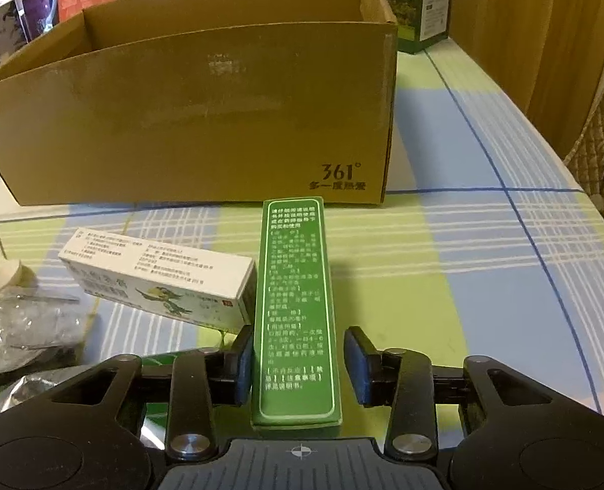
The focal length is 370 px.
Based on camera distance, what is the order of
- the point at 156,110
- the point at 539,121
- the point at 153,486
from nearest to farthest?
the point at 153,486 → the point at 156,110 → the point at 539,121

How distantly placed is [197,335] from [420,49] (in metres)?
0.466

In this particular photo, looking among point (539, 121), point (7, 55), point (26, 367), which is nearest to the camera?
point (26, 367)

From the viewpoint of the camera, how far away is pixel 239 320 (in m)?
0.190

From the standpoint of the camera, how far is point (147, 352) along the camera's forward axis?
19.6 cm

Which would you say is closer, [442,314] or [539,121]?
[442,314]

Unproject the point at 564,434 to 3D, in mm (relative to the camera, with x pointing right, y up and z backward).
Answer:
(48, -35, -50)

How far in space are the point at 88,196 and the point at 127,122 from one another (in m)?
0.092

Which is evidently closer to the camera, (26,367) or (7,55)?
(26,367)

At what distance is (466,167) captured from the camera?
0.289m

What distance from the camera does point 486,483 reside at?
4.4 centimetres

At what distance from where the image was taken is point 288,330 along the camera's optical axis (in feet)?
0.391

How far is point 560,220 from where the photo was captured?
245mm

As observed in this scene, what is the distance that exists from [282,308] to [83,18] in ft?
1.407

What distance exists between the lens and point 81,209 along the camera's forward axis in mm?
280

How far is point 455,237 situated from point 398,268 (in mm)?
51

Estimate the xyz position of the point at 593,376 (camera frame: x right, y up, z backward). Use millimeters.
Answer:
(168, -77, -160)

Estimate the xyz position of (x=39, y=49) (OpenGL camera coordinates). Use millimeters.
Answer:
(-264, 194, -272)

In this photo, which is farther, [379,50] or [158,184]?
[158,184]

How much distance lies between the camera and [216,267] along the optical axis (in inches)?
7.31

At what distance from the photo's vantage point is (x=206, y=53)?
181 millimetres

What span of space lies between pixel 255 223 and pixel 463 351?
0.515ft

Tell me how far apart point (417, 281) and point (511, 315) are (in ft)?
0.205
